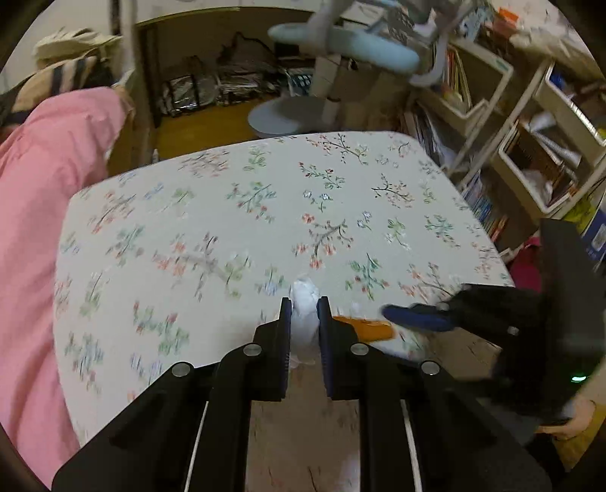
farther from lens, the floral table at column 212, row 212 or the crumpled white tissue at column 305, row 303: The floral table
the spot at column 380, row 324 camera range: 162 mm
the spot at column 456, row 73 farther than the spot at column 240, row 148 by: 268 mm
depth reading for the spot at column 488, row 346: 175 mm
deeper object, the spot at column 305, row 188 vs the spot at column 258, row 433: The spot at column 305, row 188
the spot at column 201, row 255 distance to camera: 178 mm
